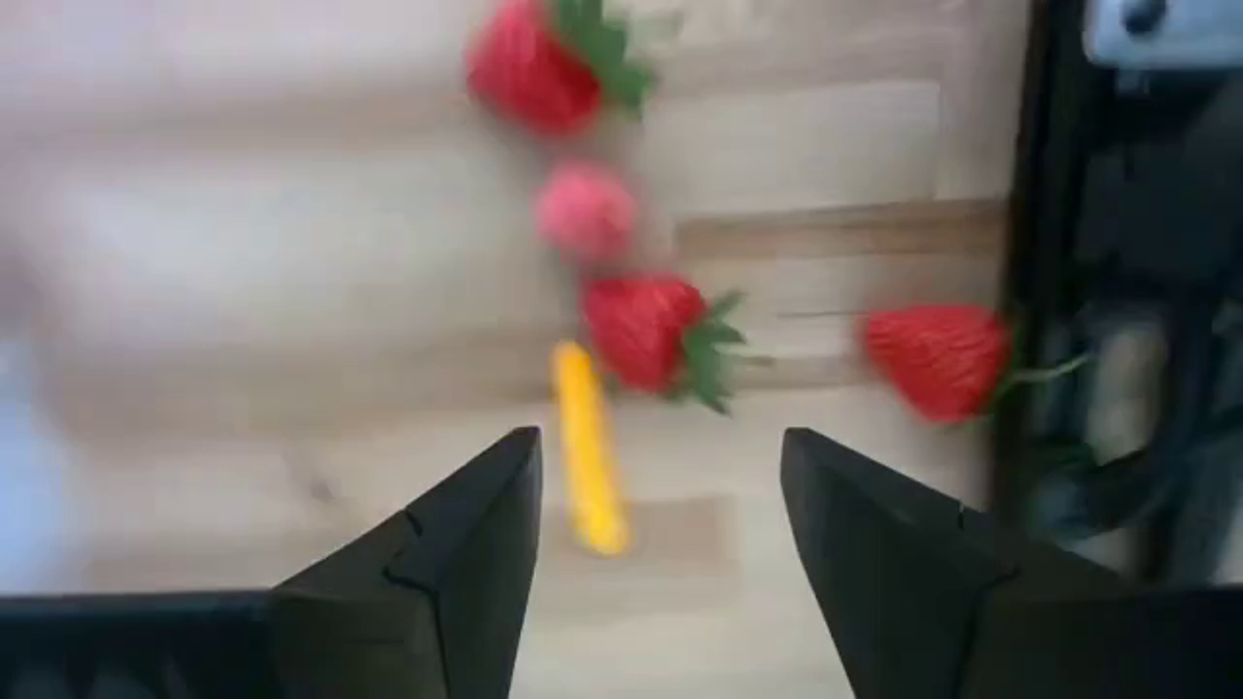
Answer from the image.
Suppose this photo were printed on window glass so it reads correctly from indoors. Seen from indoors, is the red strawberry seen at [939, 346] to the left or right of the yellow stick seen at [603, 527]? Answer: right
If this photo were rotated 180 degrees, would the red strawberry seen at [939, 346] end up to the right or left of the yellow stick seen at [603, 527]? Answer: left
